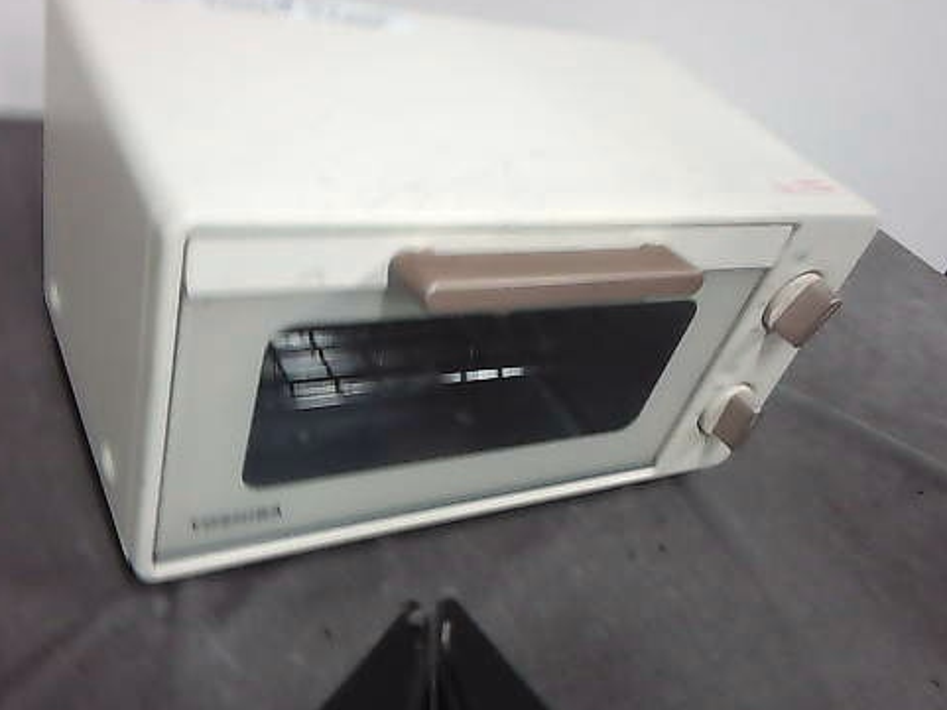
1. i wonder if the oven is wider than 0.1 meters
Yes.
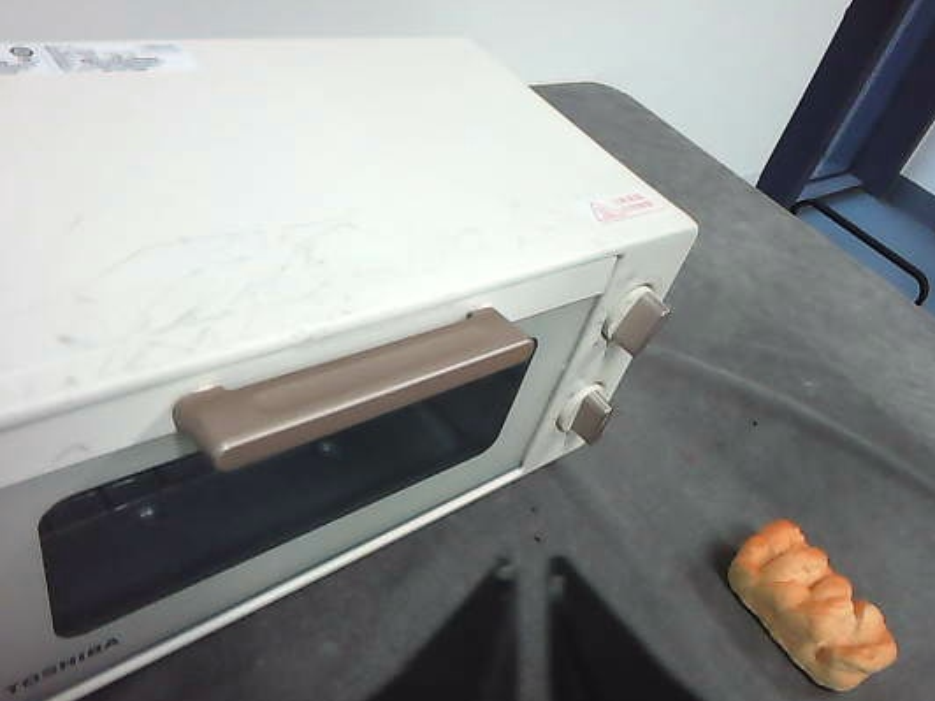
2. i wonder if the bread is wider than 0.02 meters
Yes.
